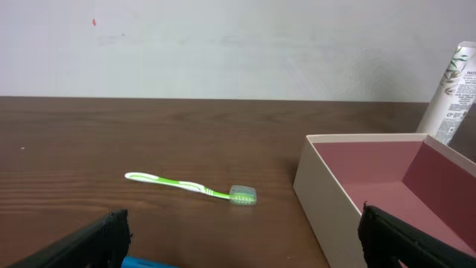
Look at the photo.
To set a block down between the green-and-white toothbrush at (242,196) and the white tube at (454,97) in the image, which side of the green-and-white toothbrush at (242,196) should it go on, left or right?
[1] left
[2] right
2

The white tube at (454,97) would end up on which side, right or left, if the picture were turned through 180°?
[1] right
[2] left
2

